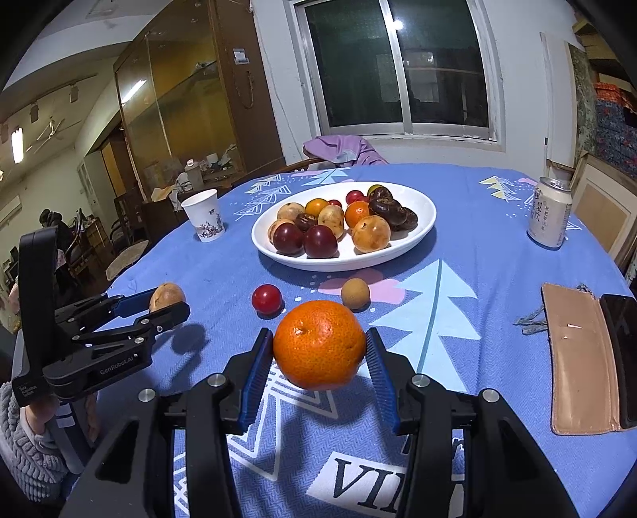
- the orange at [319, 345] distance to camera: 103 mm
- distance from point [427, 95] to the orange at [319, 345]: 1544 mm
- point [427, 95] depth value: 1044 mm
- point [161, 249] depth: 433 mm
- depth to point [249, 332]: 227 mm
- camera depth of point [155, 185]: 1557 mm
- point [381, 172] range from camera: 545 mm
- point [281, 440] z distance from camera: 137 mm
